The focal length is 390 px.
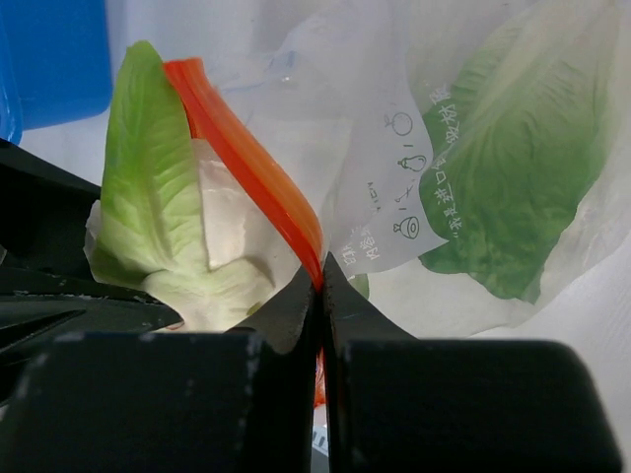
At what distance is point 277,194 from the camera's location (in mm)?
126

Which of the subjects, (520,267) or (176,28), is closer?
(520,267)

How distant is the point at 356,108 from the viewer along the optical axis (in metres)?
0.337

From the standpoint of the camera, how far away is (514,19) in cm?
26.0

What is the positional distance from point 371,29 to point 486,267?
0.211 metres

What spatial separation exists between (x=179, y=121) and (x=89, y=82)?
0.310m

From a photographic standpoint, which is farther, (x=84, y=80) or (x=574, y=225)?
(x=84, y=80)

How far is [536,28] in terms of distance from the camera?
262 mm

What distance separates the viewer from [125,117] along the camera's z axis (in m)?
0.137

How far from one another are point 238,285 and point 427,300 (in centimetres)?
23.2

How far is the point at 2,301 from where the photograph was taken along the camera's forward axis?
118mm

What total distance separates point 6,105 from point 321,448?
1.473ft

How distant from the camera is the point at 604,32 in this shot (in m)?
0.239

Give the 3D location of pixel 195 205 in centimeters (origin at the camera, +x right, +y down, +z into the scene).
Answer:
(-5.0, -1.3, 15.4)

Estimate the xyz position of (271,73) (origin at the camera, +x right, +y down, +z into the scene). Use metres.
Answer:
(-0.043, -0.147, 0.340)

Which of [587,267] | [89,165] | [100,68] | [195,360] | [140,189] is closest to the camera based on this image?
[195,360]

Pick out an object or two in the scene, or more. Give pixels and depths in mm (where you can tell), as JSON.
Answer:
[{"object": "zipper", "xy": [246, 138]}, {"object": "zip-top bag", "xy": [463, 108], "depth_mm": 297}]

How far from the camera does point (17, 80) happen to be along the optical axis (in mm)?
305
